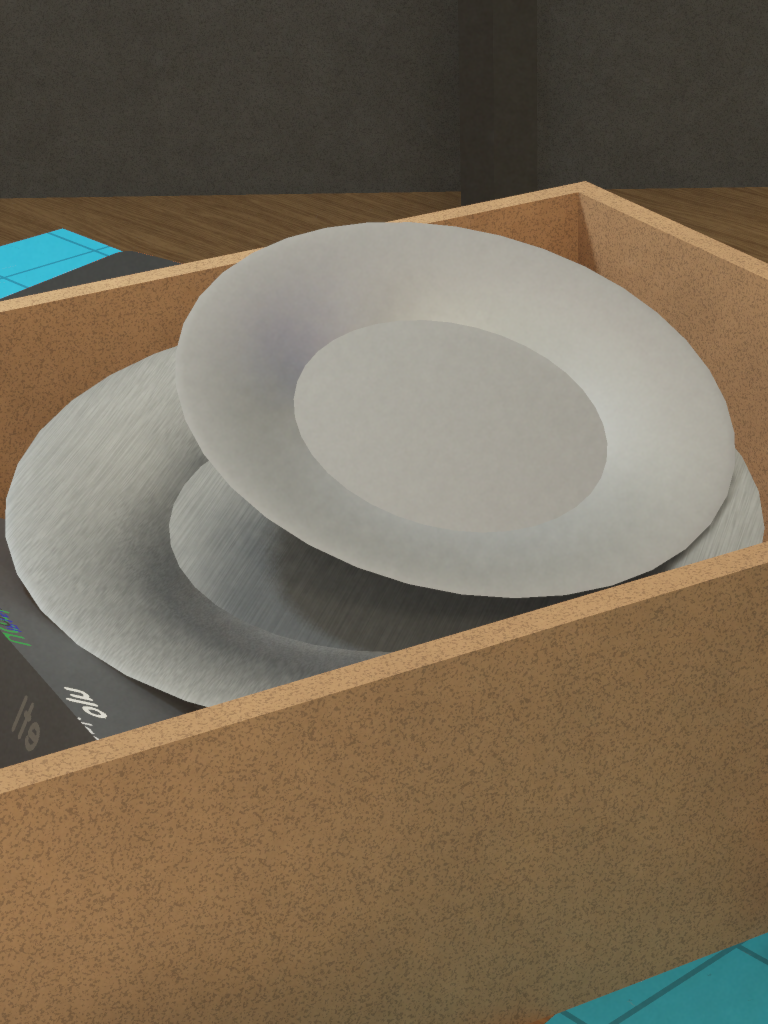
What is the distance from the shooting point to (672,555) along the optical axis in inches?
27.59

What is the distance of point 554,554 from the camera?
2.291ft

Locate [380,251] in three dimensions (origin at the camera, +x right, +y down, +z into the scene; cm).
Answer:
(-0.1, -8.9, 79.2)

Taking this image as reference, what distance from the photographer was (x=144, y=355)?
0.830m

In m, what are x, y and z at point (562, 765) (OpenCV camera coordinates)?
(0.046, 0.065, 0.601)

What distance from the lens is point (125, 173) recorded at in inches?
133.22

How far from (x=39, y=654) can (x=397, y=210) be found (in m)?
2.713

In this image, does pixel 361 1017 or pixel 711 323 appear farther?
pixel 711 323

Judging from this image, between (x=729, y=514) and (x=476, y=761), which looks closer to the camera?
(x=476, y=761)

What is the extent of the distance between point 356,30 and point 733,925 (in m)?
2.743

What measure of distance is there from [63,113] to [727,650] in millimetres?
2854

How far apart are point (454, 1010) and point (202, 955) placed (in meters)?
0.083

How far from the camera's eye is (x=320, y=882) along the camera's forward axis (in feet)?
1.887

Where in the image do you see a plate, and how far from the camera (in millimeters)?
(455, 409), 752 millimeters

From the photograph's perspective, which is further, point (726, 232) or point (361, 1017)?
point (726, 232)

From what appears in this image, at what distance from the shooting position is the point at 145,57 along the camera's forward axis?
330.8cm

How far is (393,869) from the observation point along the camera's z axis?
0.586 metres

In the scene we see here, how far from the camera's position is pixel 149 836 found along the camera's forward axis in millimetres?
544
